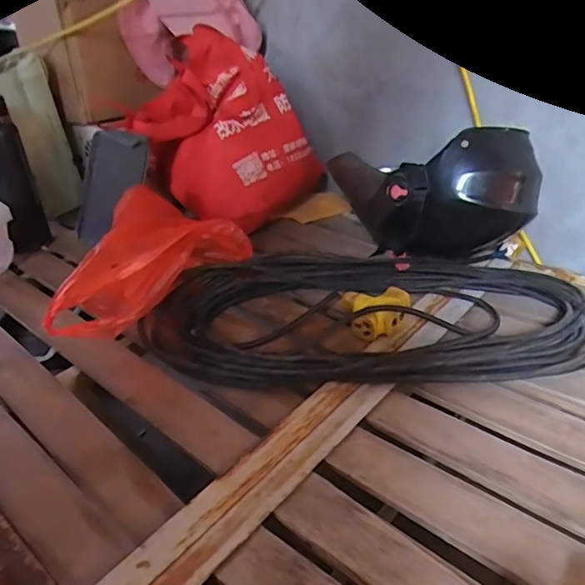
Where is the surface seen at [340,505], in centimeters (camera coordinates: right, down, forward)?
(4.3, 19.2, 45.6)

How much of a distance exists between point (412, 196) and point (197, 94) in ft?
1.446

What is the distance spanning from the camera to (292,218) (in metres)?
0.976

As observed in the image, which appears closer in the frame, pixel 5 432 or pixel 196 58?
pixel 5 432

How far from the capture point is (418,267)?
791 mm

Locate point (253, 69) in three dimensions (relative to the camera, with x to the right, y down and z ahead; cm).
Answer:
(-6.8, -39.0, 88.3)

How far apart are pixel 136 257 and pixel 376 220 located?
1.227 ft

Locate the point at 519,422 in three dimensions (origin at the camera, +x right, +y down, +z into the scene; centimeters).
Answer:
(23.9, 13.7, 53.3)

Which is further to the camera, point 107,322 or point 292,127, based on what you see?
point 292,127

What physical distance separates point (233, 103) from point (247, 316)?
41.2 centimetres

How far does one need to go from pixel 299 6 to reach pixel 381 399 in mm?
832

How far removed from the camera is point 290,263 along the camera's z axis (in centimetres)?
76.5

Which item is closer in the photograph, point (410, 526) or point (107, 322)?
point (107, 322)

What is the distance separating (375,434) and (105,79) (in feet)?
2.772

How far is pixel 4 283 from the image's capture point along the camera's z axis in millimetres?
828

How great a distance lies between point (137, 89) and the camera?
102.8 centimetres

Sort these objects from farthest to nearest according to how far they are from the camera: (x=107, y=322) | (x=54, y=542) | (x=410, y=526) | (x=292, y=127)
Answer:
1. (x=292, y=127)
2. (x=410, y=526)
3. (x=107, y=322)
4. (x=54, y=542)

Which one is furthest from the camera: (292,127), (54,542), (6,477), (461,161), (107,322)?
(292,127)

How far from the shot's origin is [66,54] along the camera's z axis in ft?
3.167

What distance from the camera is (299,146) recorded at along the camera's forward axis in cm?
92.3

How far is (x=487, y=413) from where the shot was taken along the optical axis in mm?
545

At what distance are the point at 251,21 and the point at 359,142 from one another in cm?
34.8

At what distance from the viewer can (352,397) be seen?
1.884ft
